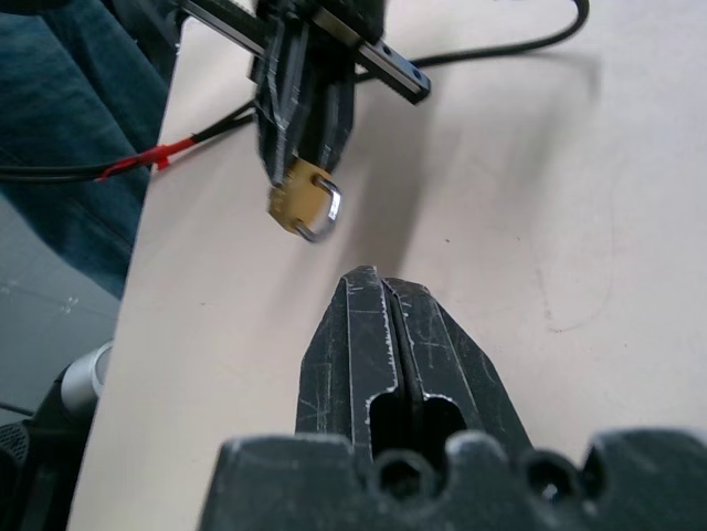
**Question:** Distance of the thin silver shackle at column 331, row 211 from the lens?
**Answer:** about 15.6 cm

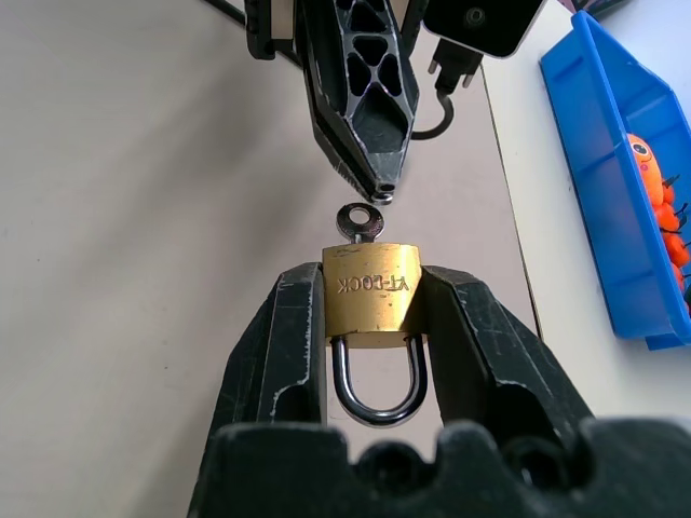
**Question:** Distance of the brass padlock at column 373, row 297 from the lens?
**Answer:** about 9.2 cm

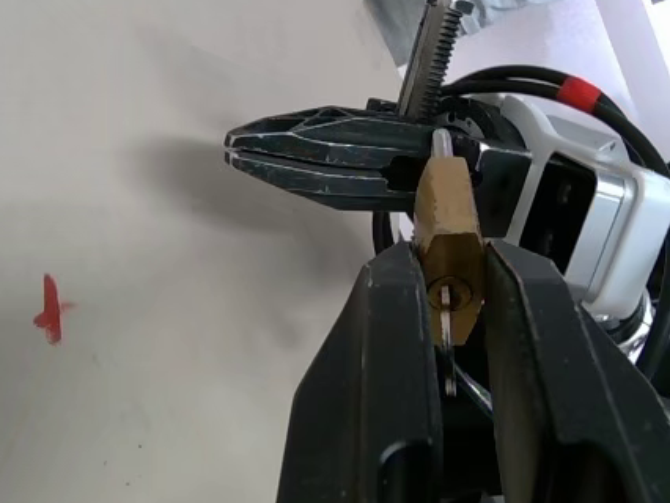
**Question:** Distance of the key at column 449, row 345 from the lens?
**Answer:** about 10.7 cm

